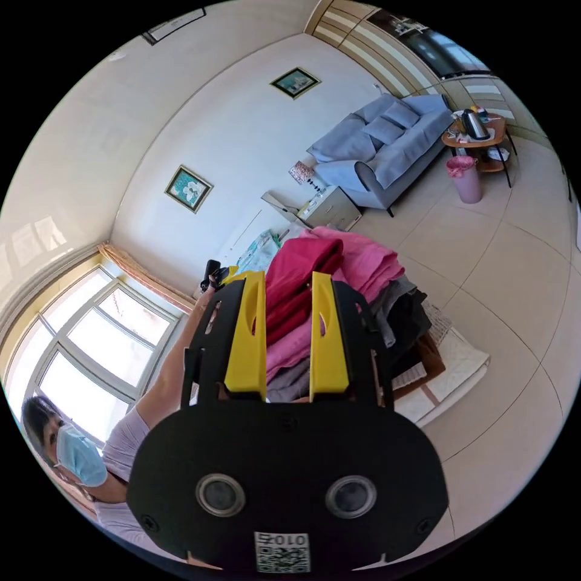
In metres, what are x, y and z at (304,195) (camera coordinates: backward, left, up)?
(-1.905, -0.173, 1.264)

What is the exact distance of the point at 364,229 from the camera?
1658mm

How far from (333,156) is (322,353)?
2010mm

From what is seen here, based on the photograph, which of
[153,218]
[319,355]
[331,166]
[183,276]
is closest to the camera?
[319,355]

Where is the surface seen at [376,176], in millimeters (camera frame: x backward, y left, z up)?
(-1131, -731, 1026)

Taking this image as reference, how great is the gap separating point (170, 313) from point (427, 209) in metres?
3.373

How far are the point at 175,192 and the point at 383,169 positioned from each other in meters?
2.358

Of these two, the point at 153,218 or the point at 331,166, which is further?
the point at 153,218

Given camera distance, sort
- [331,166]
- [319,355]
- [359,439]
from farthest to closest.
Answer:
[331,166]
[319,355]
[359,439]

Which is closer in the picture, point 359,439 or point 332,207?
point 359,439

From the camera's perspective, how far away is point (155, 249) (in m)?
1.948

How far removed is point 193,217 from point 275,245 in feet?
3.988

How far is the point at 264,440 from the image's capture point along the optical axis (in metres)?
0.040

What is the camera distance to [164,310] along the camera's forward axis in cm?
216.9

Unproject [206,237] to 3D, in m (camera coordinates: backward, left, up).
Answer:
(-2.041, 1.134, 0.788)

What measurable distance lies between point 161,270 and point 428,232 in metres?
3.224

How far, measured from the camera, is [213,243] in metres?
2.099

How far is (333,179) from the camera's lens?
150.3 cm

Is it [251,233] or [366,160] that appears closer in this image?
[366,160]

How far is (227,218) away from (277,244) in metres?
0.811

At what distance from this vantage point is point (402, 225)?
4.053ft

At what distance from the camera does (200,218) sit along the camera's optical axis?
1.892m

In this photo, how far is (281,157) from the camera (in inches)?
63.72
